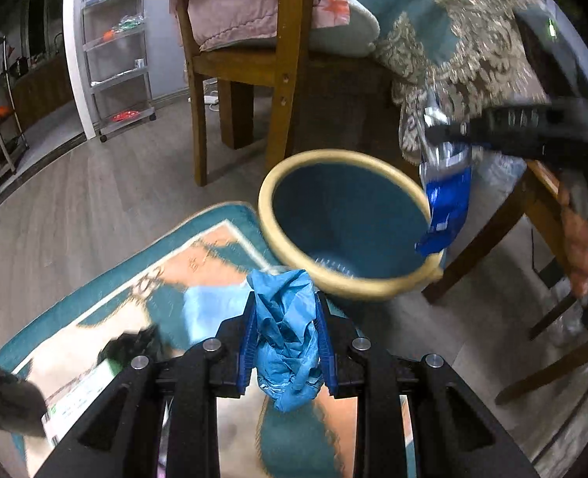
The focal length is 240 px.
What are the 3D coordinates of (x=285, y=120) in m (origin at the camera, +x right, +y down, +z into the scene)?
(-0.013, -0.196, 0.363)

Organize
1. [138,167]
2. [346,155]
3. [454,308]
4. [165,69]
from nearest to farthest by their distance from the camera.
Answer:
[346,155] → [454,308] → [138,167] → [165,69]

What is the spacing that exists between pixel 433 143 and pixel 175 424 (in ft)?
0.697

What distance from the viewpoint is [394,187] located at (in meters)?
0.377

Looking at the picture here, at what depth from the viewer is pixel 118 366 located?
0.132 metres

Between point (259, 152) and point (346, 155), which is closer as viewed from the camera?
point (346, 155)

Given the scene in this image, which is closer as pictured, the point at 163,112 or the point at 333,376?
the point at 333,376

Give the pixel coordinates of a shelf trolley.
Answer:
(115, 61)

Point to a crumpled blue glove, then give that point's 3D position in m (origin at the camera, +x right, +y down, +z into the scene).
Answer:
(288, 338), at (-0.003, 0.054, 0.122)

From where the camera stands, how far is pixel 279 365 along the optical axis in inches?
4.47

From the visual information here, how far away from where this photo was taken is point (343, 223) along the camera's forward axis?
0.488 m

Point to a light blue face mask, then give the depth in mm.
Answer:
(208, 307), 200 mm

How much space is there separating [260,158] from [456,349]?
2.813 feet

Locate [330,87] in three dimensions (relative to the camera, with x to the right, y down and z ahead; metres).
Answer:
(0.067, -0.269, 0.364)

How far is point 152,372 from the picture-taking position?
0.063 meters

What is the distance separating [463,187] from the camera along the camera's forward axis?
13.8cm

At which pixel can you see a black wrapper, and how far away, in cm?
[130,346], 15.2 cm

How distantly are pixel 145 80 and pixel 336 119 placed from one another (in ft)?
3.531

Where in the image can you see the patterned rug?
(165,276)

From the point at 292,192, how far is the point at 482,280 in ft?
2.173

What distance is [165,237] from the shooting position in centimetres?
28.0

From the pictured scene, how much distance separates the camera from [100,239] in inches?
21.12
